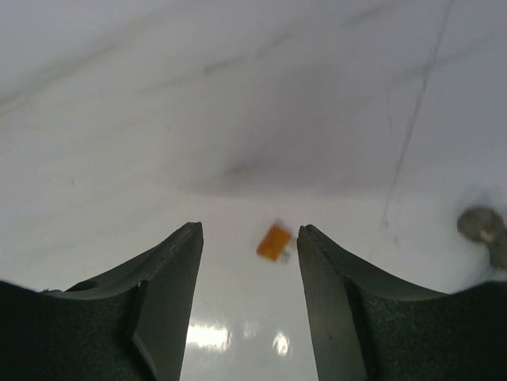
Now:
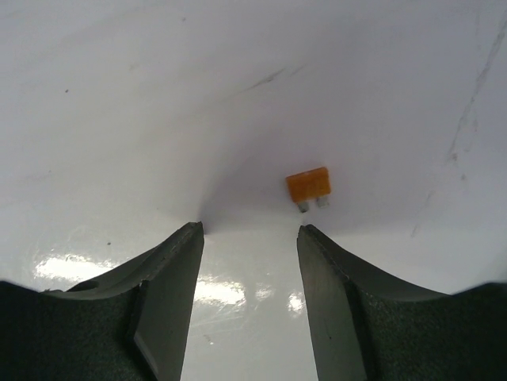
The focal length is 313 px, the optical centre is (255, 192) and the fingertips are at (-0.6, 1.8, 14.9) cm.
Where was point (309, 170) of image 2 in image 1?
[274, 228]
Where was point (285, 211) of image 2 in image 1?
[258, 263]
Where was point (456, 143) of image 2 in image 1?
[387, 213]
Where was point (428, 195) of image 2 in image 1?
[370, 253]
